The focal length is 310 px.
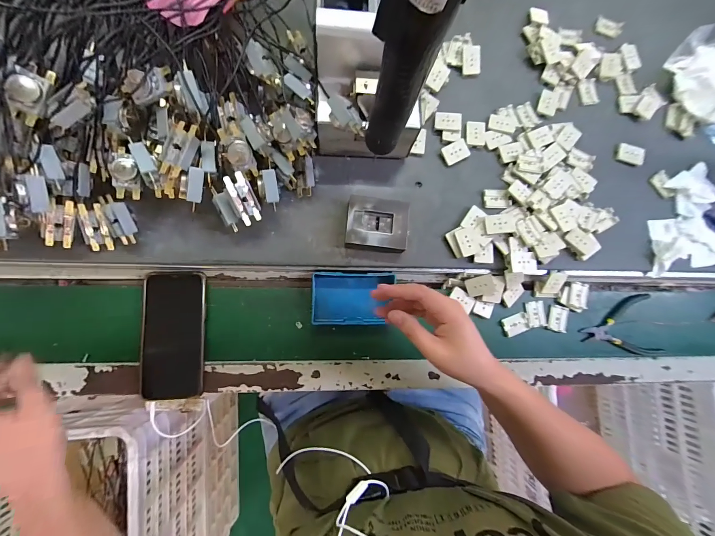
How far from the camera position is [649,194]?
473 millimetres

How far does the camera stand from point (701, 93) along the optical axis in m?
0.451

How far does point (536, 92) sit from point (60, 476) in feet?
2.414

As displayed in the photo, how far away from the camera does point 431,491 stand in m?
0.338

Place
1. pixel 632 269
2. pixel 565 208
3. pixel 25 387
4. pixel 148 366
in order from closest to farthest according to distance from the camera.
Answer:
pixel 25 387, pixel 148 366, pixel 565 208, pixel 632 269

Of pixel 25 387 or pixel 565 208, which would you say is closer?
pixel 25 387

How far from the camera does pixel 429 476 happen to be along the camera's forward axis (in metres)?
0.367

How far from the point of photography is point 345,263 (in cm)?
42.5

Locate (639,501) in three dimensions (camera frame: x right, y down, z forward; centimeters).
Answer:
(27.8, 23.0, 31.0)

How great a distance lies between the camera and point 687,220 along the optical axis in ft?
1.483

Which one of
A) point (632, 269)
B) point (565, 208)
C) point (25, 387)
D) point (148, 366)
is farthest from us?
point (632, 269)

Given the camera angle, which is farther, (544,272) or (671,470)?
(671,470)

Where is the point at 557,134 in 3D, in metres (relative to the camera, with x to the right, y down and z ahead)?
(0.292, -0.195, 0.461)

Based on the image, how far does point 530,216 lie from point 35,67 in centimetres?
59.4

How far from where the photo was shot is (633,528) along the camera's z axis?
0.273 meters

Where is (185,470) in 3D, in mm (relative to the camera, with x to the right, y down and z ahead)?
(-379, 446, 694)

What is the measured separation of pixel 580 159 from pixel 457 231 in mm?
226

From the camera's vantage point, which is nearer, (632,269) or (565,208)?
(565,208)

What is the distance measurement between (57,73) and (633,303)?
0.774 meters

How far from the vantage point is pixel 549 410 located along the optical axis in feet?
1.118

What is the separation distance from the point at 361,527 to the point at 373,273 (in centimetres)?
27.4

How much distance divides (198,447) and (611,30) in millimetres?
1146

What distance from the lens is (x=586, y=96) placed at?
0.469 m
